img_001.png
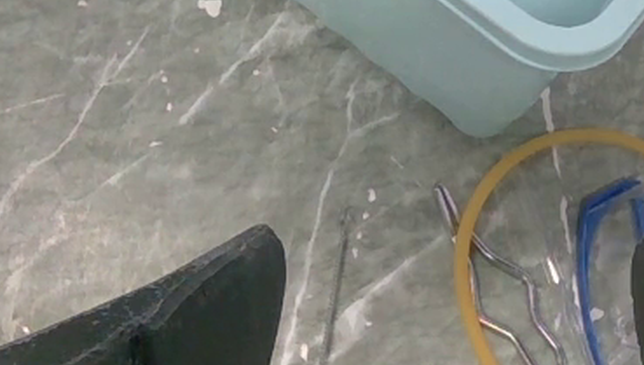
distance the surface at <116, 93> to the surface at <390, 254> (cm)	15.8
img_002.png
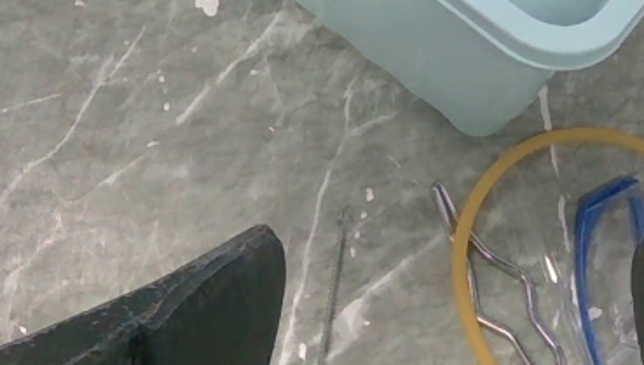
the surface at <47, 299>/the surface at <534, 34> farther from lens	surface at <47, 299>
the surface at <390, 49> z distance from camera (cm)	37.2
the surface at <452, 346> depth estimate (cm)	36.0
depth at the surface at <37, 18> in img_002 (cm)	41.7
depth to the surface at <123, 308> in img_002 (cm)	11.0
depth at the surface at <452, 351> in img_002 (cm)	35.9
